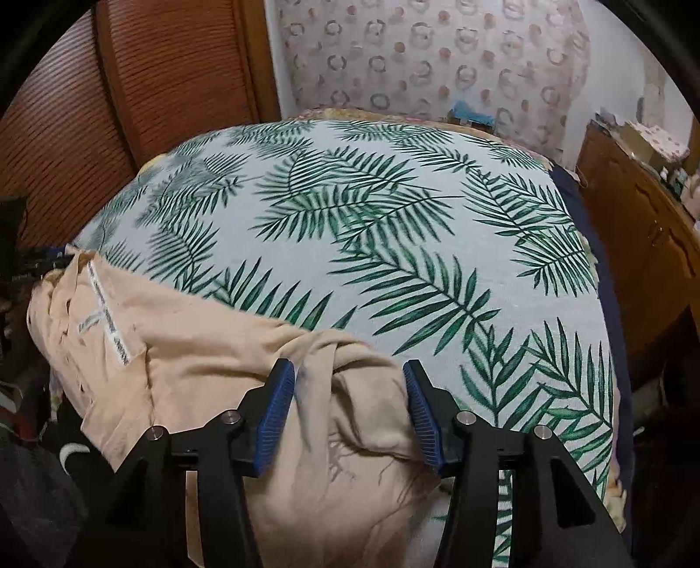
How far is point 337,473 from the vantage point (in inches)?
3.95

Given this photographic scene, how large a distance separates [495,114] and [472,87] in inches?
10.15

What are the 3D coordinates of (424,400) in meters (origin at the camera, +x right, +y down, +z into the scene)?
(0.028, 0.038, 0.092)

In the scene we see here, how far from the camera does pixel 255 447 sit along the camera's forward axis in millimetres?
69

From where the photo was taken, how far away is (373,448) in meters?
0.103

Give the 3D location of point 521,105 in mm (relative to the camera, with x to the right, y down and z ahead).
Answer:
(1232, -1383, 1246)

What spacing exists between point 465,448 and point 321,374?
0.226ft

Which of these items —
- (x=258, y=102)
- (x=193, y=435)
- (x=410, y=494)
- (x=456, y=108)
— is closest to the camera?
(x=193, y=435)

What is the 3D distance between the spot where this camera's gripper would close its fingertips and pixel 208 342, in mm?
91

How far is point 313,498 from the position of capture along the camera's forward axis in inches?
3.50

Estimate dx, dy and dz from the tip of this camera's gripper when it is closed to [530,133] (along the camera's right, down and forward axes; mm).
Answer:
(1342, -1257, 1247)

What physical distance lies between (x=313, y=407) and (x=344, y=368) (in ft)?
0.081

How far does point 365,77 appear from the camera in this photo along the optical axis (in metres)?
1.537

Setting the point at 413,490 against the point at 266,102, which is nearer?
the point at 413,490

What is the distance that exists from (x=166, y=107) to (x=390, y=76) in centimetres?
160.8

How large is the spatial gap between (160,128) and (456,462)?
1151 mm

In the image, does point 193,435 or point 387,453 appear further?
point 387,453

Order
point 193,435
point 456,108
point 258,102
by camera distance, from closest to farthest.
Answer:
1. point 193,435
2. point 258,102
3. point 456,108

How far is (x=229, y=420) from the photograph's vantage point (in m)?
0.078

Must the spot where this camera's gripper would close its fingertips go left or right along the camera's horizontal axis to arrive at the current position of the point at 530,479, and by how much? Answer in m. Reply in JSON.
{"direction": "right", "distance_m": 0.050}

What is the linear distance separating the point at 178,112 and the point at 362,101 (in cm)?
152.4

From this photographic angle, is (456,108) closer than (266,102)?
No

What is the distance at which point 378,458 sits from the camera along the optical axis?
0.104m

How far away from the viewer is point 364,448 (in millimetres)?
104

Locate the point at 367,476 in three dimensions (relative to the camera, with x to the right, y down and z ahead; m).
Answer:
(0.008, 0.079, 0.100)

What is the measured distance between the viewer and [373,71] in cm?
147.9

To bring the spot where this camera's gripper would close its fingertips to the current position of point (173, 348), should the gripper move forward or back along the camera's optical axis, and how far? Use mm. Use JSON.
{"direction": "forward", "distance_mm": 23}
